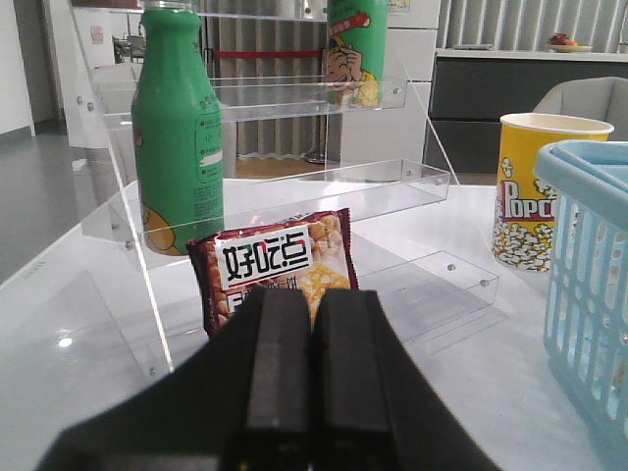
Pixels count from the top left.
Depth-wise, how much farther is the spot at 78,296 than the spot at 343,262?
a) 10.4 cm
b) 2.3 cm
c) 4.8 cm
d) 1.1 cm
a

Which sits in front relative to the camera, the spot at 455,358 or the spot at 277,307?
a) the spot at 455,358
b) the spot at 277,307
b

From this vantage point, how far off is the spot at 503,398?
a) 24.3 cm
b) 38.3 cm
b

